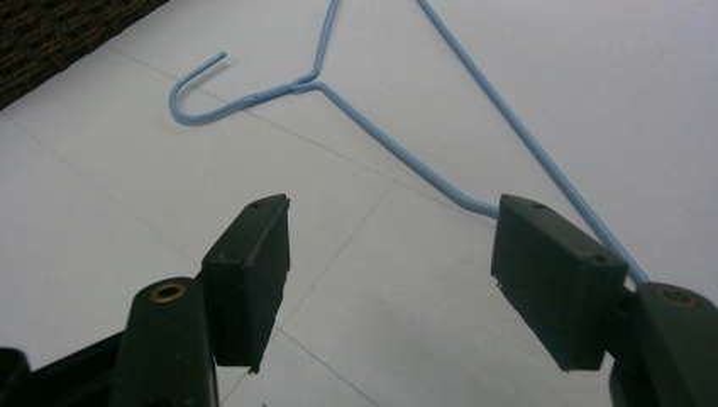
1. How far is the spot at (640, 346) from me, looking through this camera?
6.0 centimeters
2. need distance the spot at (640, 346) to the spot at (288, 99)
22.3 centimeters
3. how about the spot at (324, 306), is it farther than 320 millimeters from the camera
no
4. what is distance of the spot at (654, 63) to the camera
21.8 centimeters
